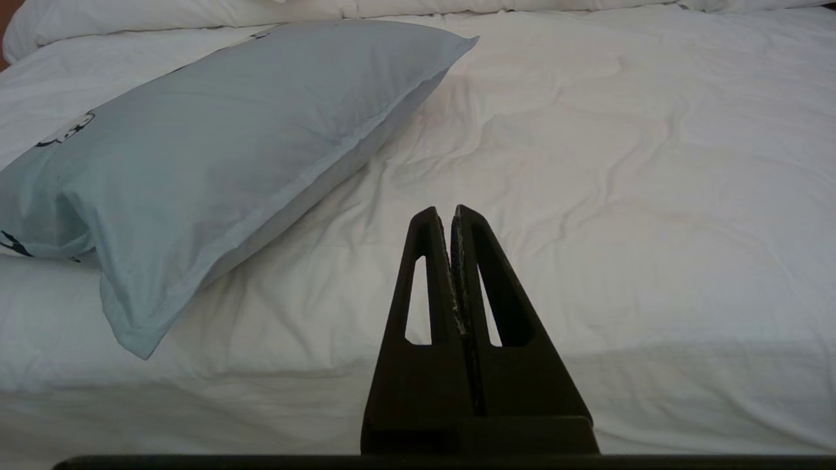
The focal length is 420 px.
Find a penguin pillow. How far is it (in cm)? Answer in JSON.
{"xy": [216, 150], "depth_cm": 35.7}
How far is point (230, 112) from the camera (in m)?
0.39
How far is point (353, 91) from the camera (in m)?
0.48
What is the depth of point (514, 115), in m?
0.68
